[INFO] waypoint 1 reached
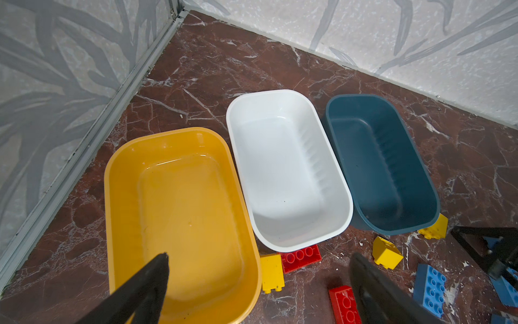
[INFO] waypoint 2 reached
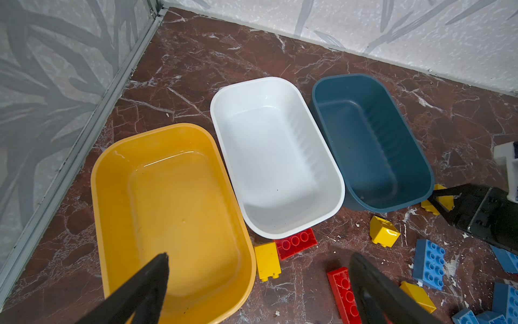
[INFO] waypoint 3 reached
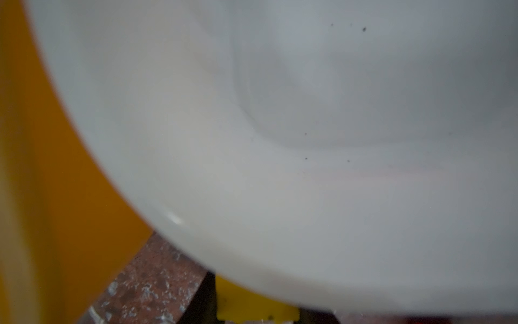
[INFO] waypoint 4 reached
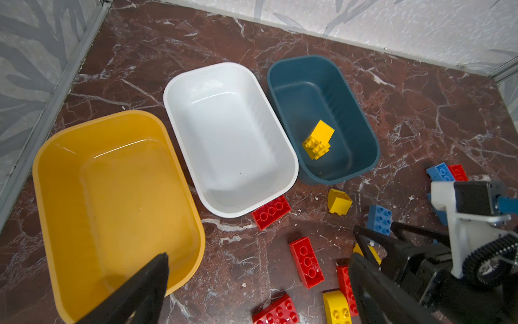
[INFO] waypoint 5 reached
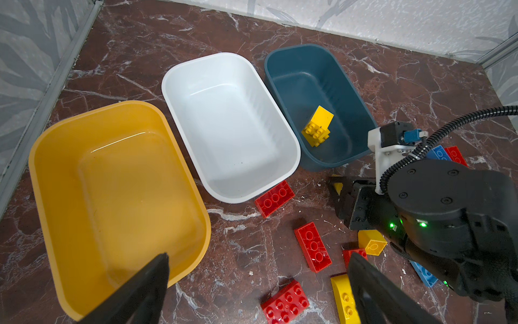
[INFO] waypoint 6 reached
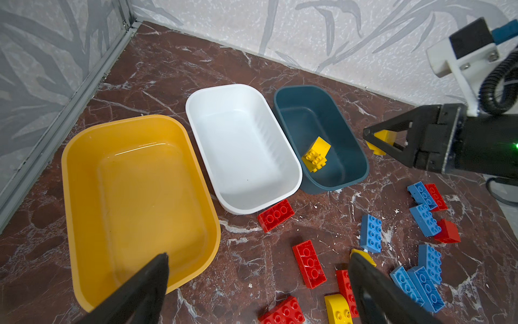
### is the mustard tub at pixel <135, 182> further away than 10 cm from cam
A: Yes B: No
A: Yes

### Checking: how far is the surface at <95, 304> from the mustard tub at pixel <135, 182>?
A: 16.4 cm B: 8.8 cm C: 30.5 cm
A: 16.4 cm

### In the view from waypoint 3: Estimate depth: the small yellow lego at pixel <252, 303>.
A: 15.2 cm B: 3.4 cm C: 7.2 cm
C: 7.2 cm

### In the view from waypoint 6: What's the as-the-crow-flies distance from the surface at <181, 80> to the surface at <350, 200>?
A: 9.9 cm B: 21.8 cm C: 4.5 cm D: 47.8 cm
D: 47.8 cm

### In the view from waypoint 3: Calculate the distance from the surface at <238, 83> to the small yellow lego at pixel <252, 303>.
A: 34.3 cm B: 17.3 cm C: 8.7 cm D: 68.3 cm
C: 8.7 cm

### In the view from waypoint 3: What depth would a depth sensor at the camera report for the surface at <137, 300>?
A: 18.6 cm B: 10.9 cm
B: 10.9 cm

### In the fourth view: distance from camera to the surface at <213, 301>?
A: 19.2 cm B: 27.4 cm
B: 27.4 cm

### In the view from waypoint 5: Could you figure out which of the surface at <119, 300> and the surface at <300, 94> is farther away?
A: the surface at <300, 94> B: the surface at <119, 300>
A: the surface at <300, 94>

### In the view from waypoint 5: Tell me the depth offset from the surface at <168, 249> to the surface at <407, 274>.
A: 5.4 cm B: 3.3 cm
A: 5.4 cm

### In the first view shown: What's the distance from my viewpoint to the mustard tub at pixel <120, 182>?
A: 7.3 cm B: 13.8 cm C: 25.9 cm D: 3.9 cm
C: 25.9 cm

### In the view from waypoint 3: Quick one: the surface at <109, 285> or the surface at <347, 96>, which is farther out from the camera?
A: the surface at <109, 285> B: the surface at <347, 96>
A: the surface at <109, 285>

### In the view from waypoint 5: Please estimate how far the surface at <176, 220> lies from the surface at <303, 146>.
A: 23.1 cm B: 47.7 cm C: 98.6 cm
A: 23.1 cm

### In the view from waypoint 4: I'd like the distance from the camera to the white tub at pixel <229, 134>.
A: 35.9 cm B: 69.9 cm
A: 35.9 cm

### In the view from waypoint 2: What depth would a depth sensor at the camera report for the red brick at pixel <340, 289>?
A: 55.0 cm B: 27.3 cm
B: 27.3 cm

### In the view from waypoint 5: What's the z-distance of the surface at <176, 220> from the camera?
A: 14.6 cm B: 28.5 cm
B: 28.5 cm

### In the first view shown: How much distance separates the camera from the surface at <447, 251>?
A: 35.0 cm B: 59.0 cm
A: 35.0 cm

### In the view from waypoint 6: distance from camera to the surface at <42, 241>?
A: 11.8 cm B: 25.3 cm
B: 25.3 cm

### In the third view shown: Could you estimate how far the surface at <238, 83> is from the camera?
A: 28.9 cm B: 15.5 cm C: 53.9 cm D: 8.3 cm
D: 8.3 cm

